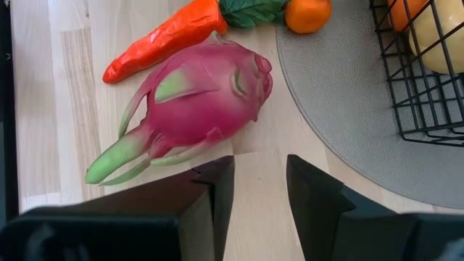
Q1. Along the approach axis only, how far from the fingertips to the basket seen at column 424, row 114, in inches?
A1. 5.4

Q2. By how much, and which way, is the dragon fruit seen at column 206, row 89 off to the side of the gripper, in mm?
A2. left: 29

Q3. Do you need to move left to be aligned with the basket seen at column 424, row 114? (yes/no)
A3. No

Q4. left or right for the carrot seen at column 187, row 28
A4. left

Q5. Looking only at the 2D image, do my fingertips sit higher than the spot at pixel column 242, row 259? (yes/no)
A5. Yes

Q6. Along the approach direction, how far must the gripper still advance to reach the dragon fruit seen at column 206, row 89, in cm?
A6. 6.5

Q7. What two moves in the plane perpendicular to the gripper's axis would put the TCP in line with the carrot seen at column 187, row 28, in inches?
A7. left: 2.2, then up: 2.7

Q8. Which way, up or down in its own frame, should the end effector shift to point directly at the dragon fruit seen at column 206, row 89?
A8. up

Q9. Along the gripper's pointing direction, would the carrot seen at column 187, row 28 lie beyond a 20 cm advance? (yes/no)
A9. No

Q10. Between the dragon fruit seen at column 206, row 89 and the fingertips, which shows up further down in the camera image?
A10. The fingertips

